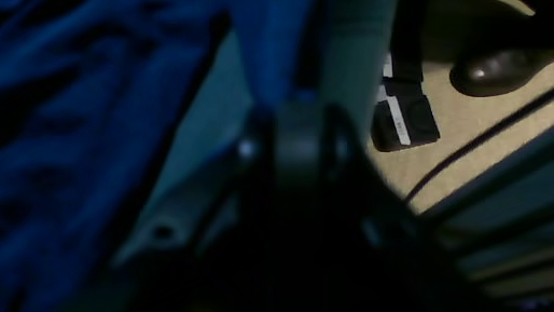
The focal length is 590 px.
Input: Please report the distance between the lens and the spot at pixel (334, 150).
Output: About 4.1 in.
Input: Does the gap between the lens and the spot at pixel (288, 173) exceed 8 in? Yes or no?
Output: no
Input: In this picture, how far from the camera is the spot at pixel (91, 136)?
Output: About 10.4 in from the camera.
Input: Estimate the camera's range to the spot at pixel (7, 232).
Output: The spot at pixel (7, 232) sits about 10.0 in away.
Input: How far back from the lens is the spot at pixel (540, 242)?
Output: Close to 10.3 in.
Input: Depth ordering question: the spot at pixel (513, 81) in front of the spot at pixel (12, 18) relative to the camera? Yes or no?
Output: no
